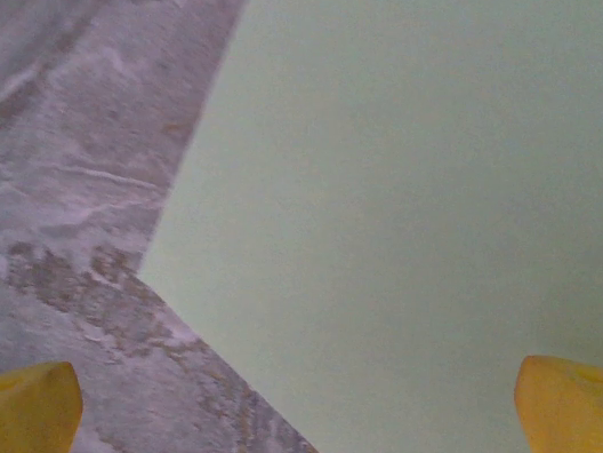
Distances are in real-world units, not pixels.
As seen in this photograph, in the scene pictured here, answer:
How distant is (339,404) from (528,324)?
58 mm

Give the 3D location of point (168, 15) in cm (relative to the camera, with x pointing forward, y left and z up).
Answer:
(15.9, 4.9, 7.7)

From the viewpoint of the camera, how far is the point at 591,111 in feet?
0.32

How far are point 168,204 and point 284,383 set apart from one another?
0.08m

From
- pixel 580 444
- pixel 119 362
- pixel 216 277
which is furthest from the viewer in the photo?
pixel 119 362

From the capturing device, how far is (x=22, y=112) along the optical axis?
0.698 feet

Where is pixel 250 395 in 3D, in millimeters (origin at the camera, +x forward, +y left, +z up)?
(151, 17, -57)

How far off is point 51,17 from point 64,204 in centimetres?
8.5

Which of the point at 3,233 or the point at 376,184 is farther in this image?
the point at 3,233

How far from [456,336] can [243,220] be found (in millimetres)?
73

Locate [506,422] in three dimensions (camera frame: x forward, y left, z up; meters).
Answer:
(0.111, -0.050, -0.048)

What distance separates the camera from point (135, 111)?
0.561ft

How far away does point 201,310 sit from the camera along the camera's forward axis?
159mm

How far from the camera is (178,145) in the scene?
16.0 centimetres

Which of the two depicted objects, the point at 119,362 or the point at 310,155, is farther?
the point at 119,362

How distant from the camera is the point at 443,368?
0.385 feet

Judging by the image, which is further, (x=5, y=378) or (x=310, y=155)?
(x=310, y=155)

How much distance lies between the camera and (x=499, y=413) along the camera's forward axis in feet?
0.36

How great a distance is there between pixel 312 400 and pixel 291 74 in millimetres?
100

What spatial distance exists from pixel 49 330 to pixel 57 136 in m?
0.09

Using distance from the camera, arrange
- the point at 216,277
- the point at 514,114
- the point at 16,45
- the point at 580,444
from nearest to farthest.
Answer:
1. the point at 580,444
2. the point at 514,114
3. the point at 216,277
4. the point at 16,45

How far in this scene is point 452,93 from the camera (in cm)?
11.1

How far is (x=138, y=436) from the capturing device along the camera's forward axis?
0.18 meters
